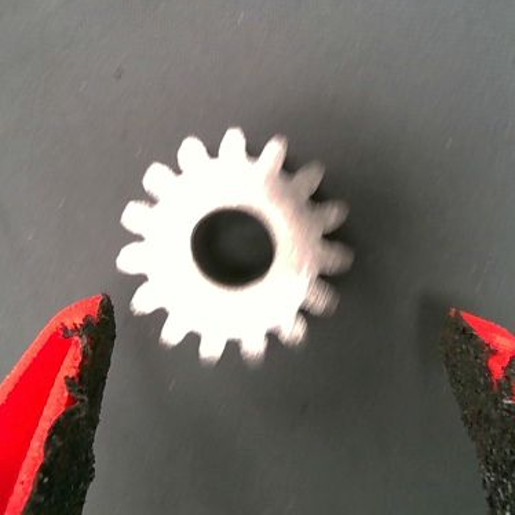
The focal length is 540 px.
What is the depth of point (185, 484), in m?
0.119
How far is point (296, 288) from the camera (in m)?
0.093
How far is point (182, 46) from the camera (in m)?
0.120
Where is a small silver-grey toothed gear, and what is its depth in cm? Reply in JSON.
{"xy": [230, 181], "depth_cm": 9.6}
